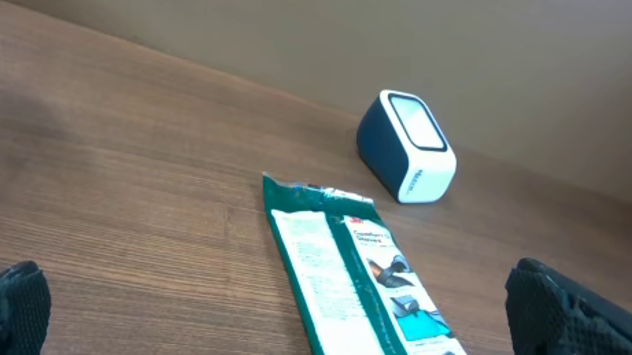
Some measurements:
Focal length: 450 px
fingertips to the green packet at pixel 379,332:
Right: 7.0 cm, down: 19.7 cm, forward: 14.9 cm
